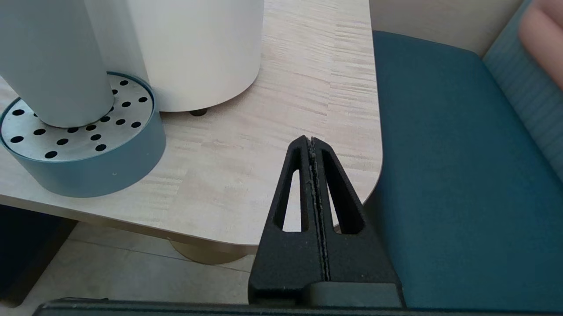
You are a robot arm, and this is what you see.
Which is further into the scene, the cup at x=53, y=56 or the spot at pixel x=342, y=36? Answer in a sentence.
=> Given the cup at x=53, y=56 and the spot at pixel x=342, y=36, the farther one from the lens is the spot at pixel x=342, y=36.
Quick check: how far is the cup at x=53, y=56 from the spot at pixel x=311, y=82? Answer in a sentence.
=> From the cup at x=53, y=56 to the spot at pixel x=311, y=82 it is 0.283 meters.
Does the gap between the lens and the spot at pixel x=311, y=82 exceed 0.17 meters?
=> Yes.
distance from the spot at pixel x=67, y=92 to the spot at pixel x=173, y=268? Answer in a sentence.
=> distance from the spot at pixel x=67, y=92 to the spot at pixel x=173, y=268 is roughly 0.855 meters
How far back from the lens is the spot at pixel x=67, y=92? Answer in a sentence.
=> The estimated depth of the spot at pixel x=67, y=92 from the camera is 0.210 meters.
If I'm looking through this camera, how far away is the spot at pixel x=173, y=268? Answer in a sentence.
=> The distance from the camera to the spot at pixel x=173, y=268 is 0.932 meters.
What is the Euclidean distance between the spot at pixel x=396, y=172 and the spot at pixel x=396, y=22? Answer in a sentence.
=> The spot at pixel x=396, y=172 and the spot at pixel x=396, y=22 sit about 0.805 meters from each other.
